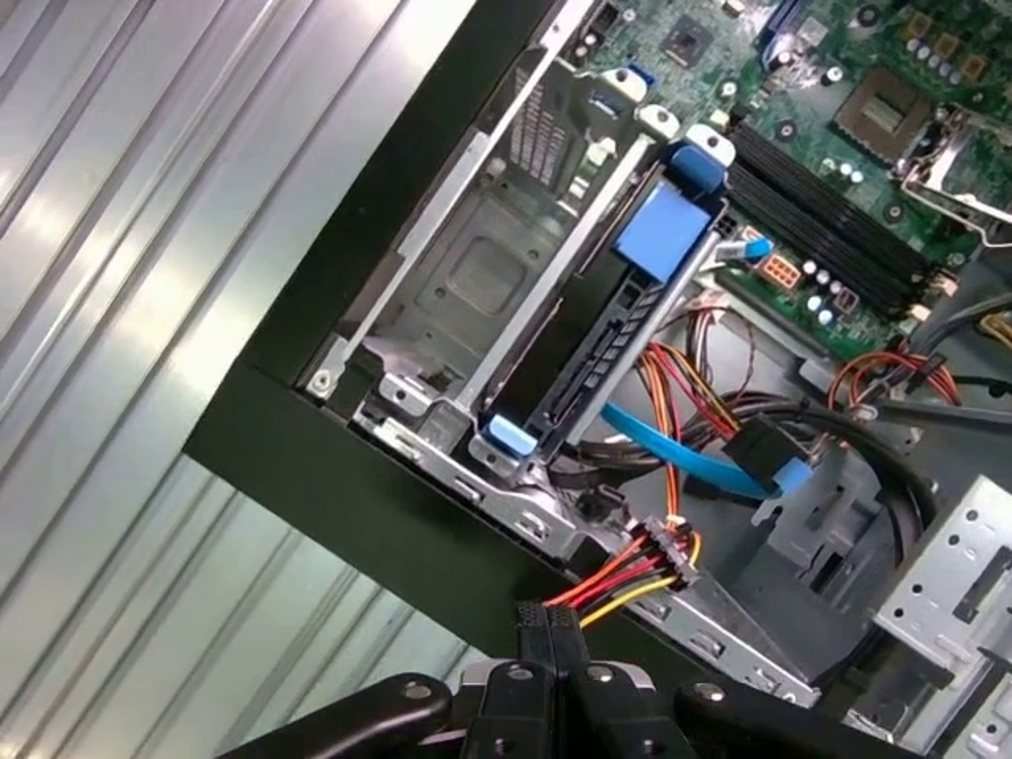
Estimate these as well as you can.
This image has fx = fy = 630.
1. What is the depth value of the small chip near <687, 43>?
It's 33.2 centimeters away.
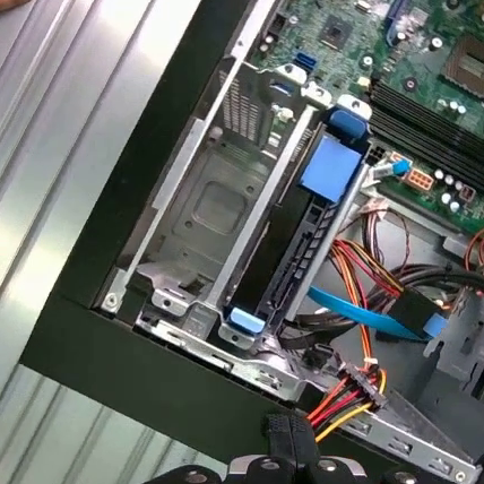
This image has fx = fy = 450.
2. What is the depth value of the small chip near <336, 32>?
It's 34.7 centimeters away.
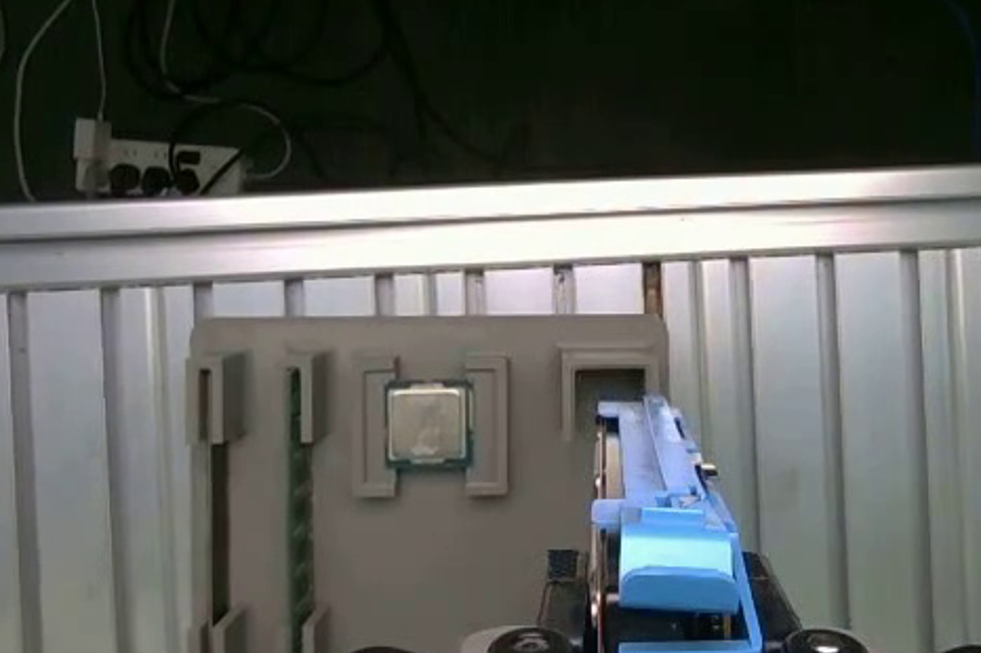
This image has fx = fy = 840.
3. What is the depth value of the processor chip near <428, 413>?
It's 35.1 centimeters away.
